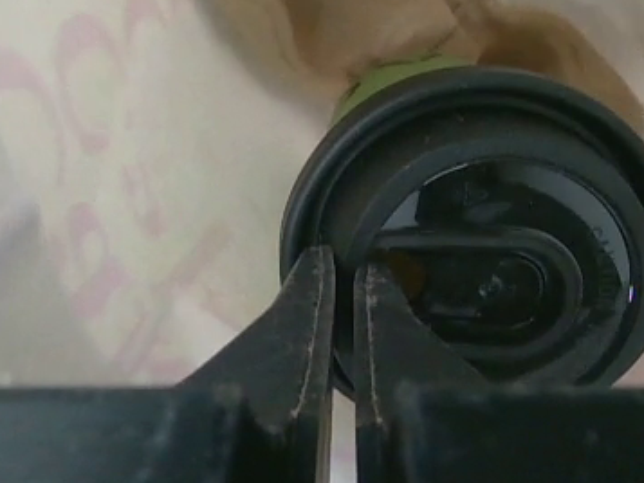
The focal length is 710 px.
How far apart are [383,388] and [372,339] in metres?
0.017

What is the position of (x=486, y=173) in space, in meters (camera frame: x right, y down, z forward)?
(0.032, -0.013, 0.136)

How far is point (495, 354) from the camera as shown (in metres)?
0.147

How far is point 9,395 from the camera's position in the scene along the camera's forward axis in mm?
36

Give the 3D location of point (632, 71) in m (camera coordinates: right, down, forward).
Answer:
(0.137, -0.075, 0.301)

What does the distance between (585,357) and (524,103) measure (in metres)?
0.056

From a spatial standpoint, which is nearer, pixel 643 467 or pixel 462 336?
pixel 643 467

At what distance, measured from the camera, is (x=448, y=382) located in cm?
8.2

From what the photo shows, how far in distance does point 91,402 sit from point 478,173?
11.0cm

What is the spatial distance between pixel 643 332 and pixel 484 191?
0.048 meters

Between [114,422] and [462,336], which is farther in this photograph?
[462,336]

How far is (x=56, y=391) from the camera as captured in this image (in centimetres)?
3.6

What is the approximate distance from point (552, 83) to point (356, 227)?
5.1 centimetres

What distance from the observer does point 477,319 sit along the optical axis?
147 mm

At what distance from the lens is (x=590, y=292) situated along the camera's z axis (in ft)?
0.474

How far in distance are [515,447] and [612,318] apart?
125 millimetres

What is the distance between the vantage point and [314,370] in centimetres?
8.7

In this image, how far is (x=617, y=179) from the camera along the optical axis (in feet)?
0.450

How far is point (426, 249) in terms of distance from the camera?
139 millimetres

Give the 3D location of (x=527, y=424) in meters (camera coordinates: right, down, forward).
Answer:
(0.010, 0.009, 0.034)

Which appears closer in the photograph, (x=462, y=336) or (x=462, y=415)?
(x=462, y=415)
